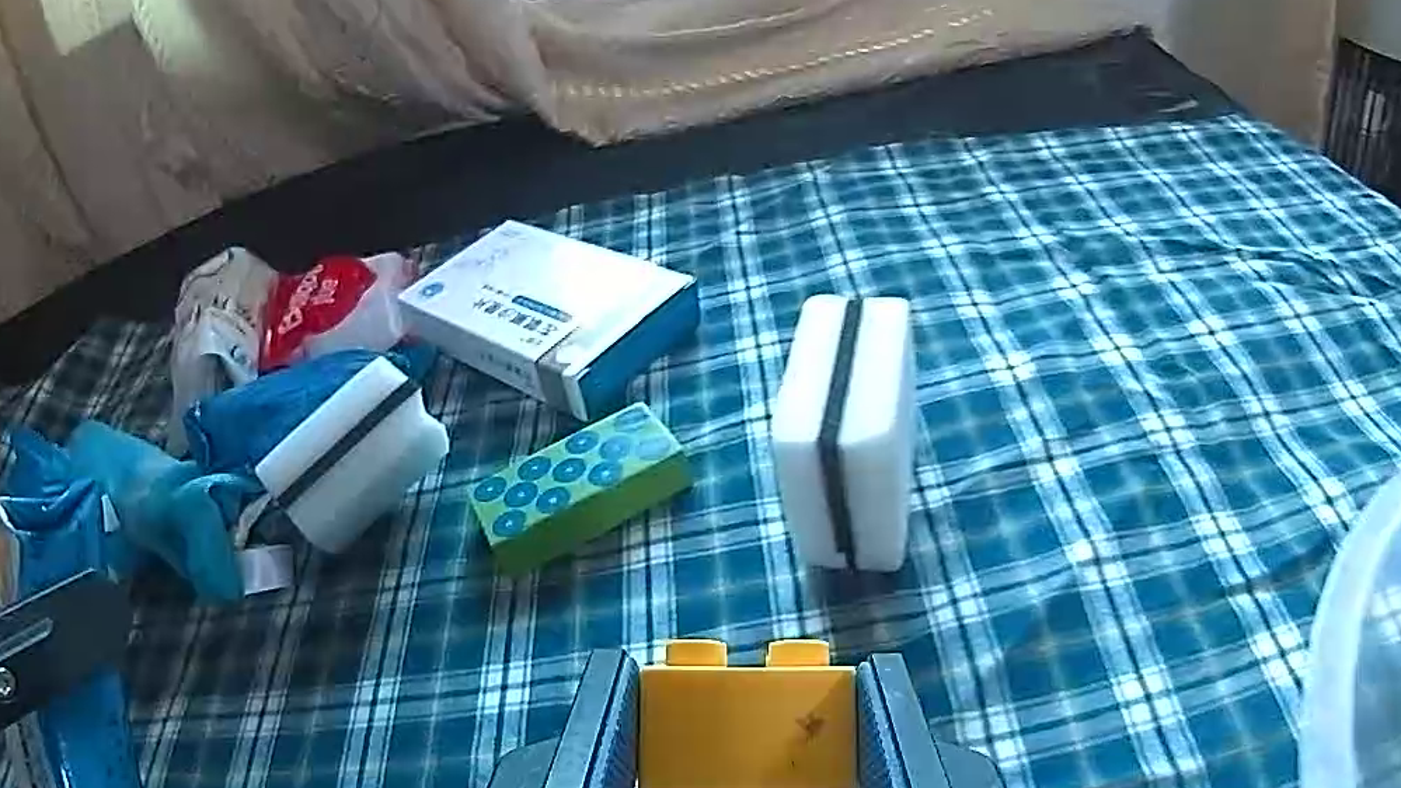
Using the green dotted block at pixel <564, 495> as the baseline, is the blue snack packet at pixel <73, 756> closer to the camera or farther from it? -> Closer.
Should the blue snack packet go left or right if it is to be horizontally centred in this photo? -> Right.
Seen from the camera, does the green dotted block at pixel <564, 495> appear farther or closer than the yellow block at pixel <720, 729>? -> Farther.
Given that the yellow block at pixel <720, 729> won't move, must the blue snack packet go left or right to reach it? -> Right.
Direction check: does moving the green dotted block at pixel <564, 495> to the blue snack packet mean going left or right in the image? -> Left.
